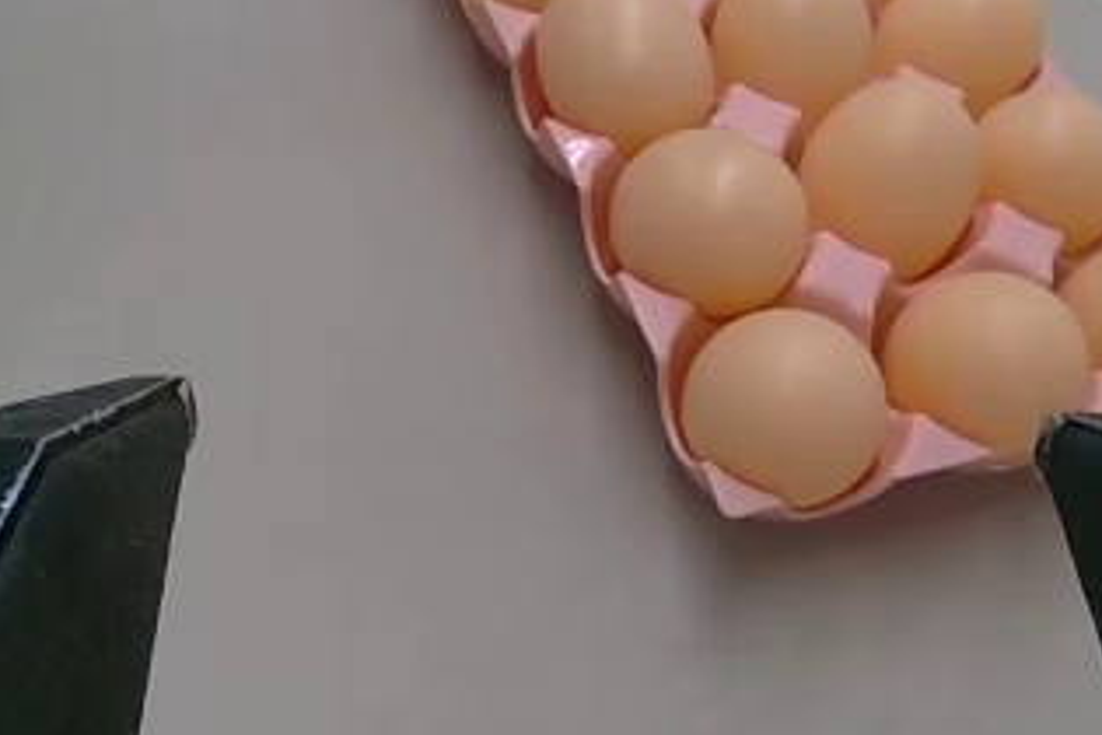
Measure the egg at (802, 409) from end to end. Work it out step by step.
Actual size ~ 3.8 cm
Edges: (698, 357), (880, 448)
Size in pixels = sqrt((880 - 698)**2 + (448 - 357)**2) = 203 px
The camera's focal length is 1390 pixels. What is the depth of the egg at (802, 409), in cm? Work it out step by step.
Depth = focal length * actual size / size in pixels = 1390 * 3.8 / 203 = 26.0 cm
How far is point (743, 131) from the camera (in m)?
0.312
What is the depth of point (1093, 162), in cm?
30.9
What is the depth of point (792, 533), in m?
0.281
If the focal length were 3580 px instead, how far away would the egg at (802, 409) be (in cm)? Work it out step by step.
Depth = focal length * actual size / size in pixels = 3580 * 3.8 / 203 = 67.0 cm
